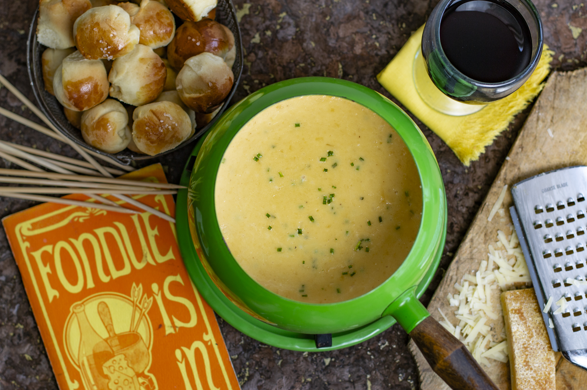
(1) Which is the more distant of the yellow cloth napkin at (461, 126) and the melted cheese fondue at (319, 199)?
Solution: The yellow cloth napkin
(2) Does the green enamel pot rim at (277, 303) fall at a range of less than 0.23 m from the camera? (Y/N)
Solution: N
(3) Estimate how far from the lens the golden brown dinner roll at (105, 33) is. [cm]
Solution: 38.9 cm
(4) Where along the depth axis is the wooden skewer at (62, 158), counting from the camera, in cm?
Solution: 45.1 cm
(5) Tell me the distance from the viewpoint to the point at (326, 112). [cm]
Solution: 39.0 cm
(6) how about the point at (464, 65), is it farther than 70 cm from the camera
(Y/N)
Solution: N
